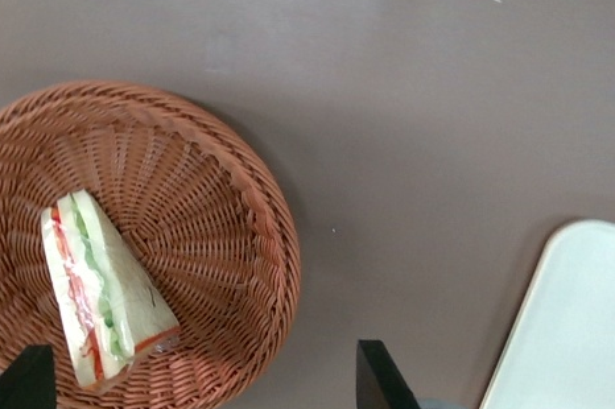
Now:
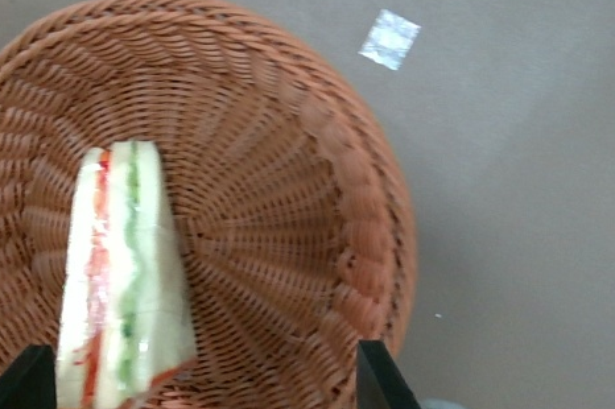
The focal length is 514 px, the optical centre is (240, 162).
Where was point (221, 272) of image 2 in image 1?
[171, 259]
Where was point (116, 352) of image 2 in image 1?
[107, 339]
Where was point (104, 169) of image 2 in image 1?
[58, 222]
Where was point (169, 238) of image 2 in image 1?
[121, 251]
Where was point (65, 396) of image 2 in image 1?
[83, 378]
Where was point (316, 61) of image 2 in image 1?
[165, 97]
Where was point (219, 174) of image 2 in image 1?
[140, 193]
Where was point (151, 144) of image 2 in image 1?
[84, 192]
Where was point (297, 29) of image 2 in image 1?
[155, 69]
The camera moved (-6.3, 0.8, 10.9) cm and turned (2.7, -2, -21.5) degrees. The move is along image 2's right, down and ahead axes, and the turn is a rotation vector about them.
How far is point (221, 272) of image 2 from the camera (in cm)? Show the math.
Same point in image 1: (171, 259)
Lens distortion: small
Without the rotation = (171, 259) rotated by (-2.7, 2, 21.5) degrees = (153, 254)
Disparity in x = 153 - 221 = -68 px
Pixels from centre = 153 - 240 = -87 px
Depth = (focal length * move right - pixels from centre * move ahead) / disparity = (514 * (-6.3) - (-87) * 10.9) / (-68) = (-3238.2 - (-948.3)) / (-68) = -2289.9 / (-68) = 33.7 cm
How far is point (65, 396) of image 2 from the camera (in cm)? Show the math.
Same point in image 1: (83, 378)
Lens distortion: small
Without the rotation = (83, 378) rotated by (-2.7, 2, 21.5) degrees = (27, 333)
Disparity in y = 333 - 396 = -63 px
Pixels from centre = 333 - 162 = 171 px
Depth = (focal length * move down - pixels from centre * move ahead) / disparity = (514 * 0.8 - 171 * 10.9) / (-63) = (411.2 - 1863.9) / (-63) = -1452.7 / (-63) = 23.1 cm
